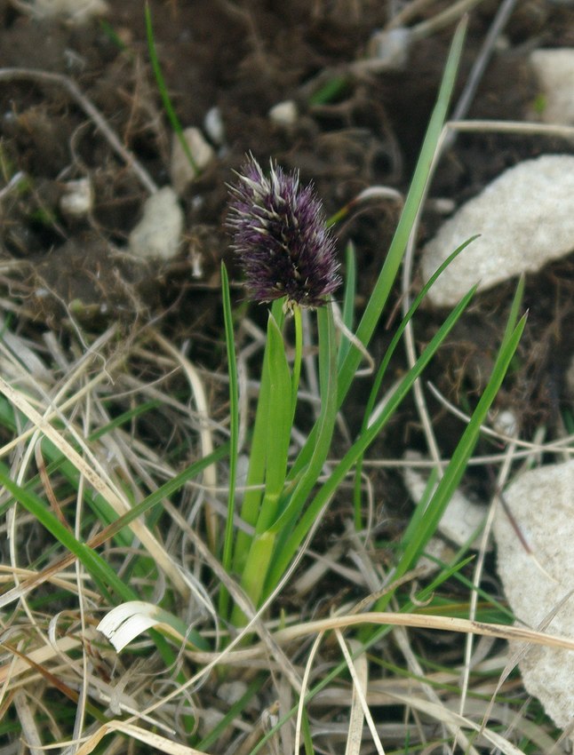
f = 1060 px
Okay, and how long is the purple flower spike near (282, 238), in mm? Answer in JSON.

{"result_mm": 20}

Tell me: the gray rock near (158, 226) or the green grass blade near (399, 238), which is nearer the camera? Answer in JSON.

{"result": "green grass blade"}

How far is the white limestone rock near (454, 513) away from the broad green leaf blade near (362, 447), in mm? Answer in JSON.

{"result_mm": 39}

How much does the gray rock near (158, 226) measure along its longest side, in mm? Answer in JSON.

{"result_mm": 13}

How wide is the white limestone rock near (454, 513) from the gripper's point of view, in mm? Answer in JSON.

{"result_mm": 8}

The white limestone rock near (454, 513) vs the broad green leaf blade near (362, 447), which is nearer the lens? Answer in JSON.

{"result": "broad green leaf blade"}

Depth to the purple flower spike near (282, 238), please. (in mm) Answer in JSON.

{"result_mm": 134}

